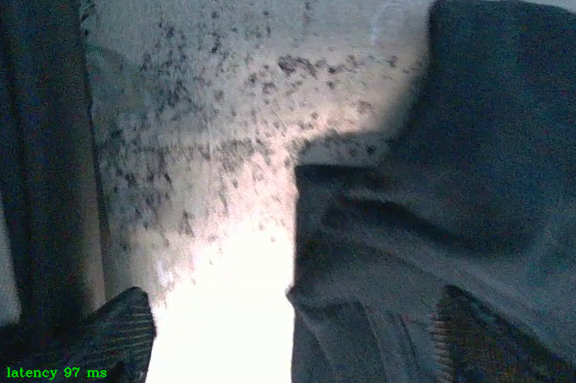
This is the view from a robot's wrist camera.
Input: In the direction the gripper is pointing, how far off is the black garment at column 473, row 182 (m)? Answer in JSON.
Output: {"result_m": 0.04}
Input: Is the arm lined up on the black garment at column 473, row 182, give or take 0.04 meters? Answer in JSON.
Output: {"result": false}
